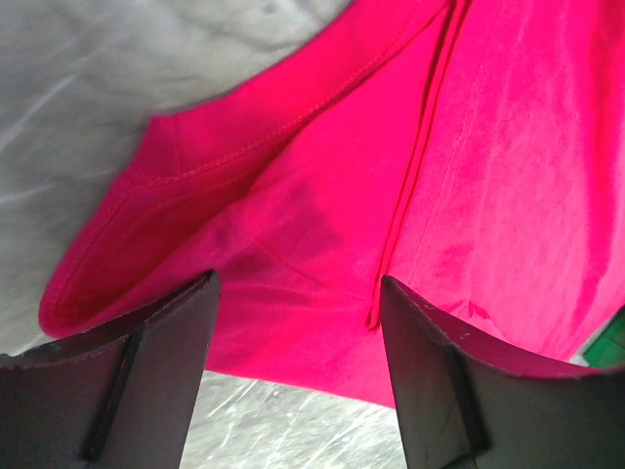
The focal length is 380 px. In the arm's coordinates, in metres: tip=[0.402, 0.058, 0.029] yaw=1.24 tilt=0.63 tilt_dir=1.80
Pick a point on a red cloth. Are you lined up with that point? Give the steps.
Red cloth: at (435, 147)
Spot straight below the gripper: (276, 260)
Offset right in the image ≈ 0.083 m
Offset up in the image ≈ 0.035 m
Image right, in the arm's axes = (cos(yaw), sin(yaw)) = (cos(1.24), sin(1.24)) = (0.325, 0.946)
Image up, in the arm's axes = (-sin(yaw), cos(yaw)) = (-0.946, 0.325)
Move = offset right * image right + offset up * image up = 0.083 * (0.325, 0.946) + 0.035 * (-0.946, 0.325) = (-0.006, 0.090) m
Goal = tip + move = (0.402, 0.058) + (-0.006, 0.090) = (0.396, 0.148) m
Distance to move = sqrt((-0.006)^2 + 0.090^2) = 0.090 m
Lined up (within 0.02 m)? 0.090 >= 0.02, so no
